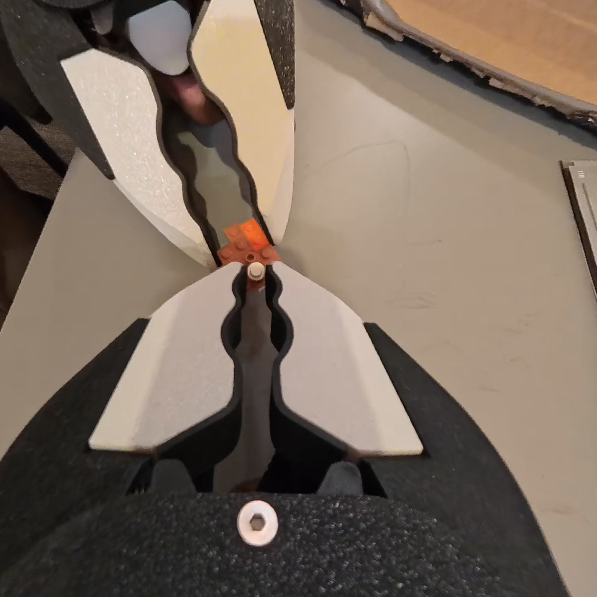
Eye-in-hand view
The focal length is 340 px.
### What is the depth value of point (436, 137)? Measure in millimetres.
From the lens, point (436, 137) is about 206 millimetres away.

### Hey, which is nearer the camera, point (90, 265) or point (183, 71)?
In the comparison between point (90, 265) and point (183, 71), the closer to the camera is point (183, 71).

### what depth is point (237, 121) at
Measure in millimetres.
Along the camera's viewing axis, point (237, 121) is 123 millimetres out.

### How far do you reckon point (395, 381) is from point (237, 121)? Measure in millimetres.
Going straight from point (395, 381) to point (237, 121) covers 105 millimetres.

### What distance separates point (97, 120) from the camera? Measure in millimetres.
The scene depth at point (97, 120) is 112 millimetres.

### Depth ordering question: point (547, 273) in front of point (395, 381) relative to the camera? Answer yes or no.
No.

